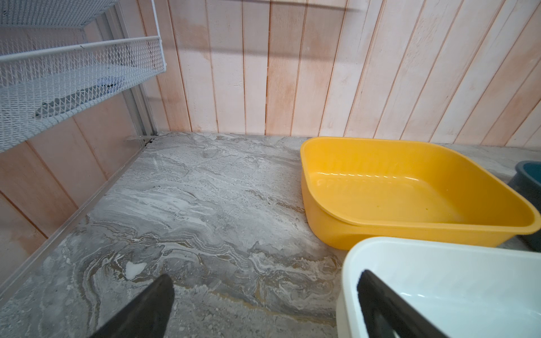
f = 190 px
remaining stroke from fingertips to the yellow tub seen at [404, 189] (millimeters)	199
the yellow tub seen at [404, 189] L/R of the gripper	right
